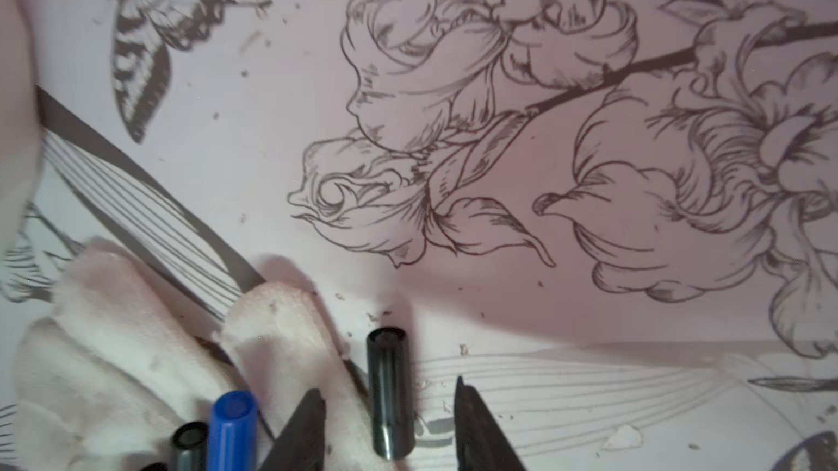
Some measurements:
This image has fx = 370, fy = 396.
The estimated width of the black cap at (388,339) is 13 mm.
